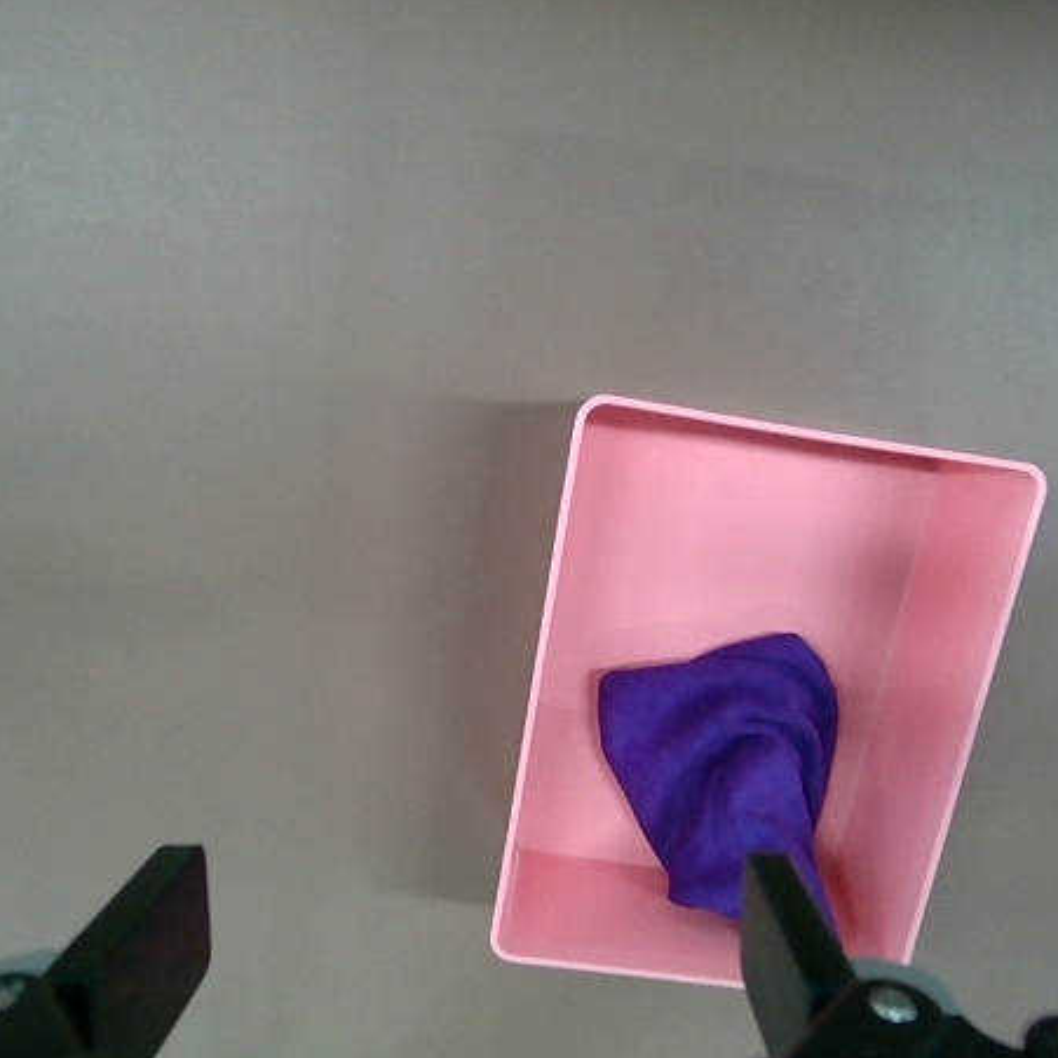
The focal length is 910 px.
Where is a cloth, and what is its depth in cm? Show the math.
Position in the image: (719, 742)
Opposite edges: (717, 648), (717, 911)
Apparent span = 911 - 648 = 263 px
Actual span: about 15.8 cm
Distance from the camera = focal length * actual span / apparent span = 910 * 15.8 / 263 = 54.7 cm
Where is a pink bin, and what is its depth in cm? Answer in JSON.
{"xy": [714, 531], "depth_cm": 55.9}
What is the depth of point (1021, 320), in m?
0.534
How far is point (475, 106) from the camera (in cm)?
50.2
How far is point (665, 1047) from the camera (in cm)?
64.6
